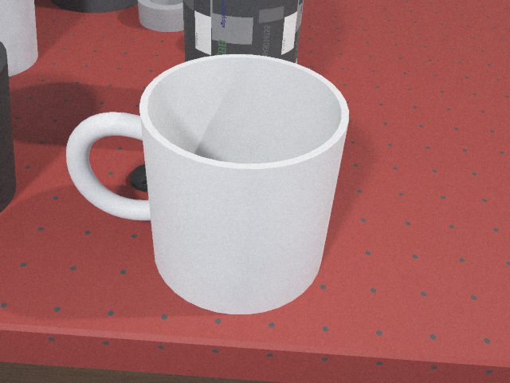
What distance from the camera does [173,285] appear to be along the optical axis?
0.254 m

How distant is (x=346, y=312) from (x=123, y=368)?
0.105 meters

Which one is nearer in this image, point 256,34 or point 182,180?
point 182,180

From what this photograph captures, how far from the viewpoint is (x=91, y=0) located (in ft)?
1.539

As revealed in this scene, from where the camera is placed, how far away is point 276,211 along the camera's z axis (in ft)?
0.688

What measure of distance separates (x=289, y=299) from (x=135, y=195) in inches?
4.21

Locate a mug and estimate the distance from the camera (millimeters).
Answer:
[228,208], 206 millimeters

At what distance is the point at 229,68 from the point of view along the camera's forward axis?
10.12 inches

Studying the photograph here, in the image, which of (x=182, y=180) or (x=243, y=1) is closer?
(x=182, y=180)

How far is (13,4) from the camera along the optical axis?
1.187ft

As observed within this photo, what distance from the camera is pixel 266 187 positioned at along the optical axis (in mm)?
200

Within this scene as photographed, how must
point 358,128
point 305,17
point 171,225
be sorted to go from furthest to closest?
point 305,17 > point 358,128 > point 171,225

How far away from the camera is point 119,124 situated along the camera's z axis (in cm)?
23.0

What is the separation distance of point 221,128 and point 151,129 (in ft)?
0.244

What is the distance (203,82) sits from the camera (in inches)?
10.13

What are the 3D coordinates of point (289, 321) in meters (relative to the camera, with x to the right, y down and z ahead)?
(0.016, 0.058, 0.247)

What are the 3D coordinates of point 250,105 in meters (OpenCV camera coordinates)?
(-0.002, -0.042, 0.271)

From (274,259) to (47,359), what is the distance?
11.6 centimetres
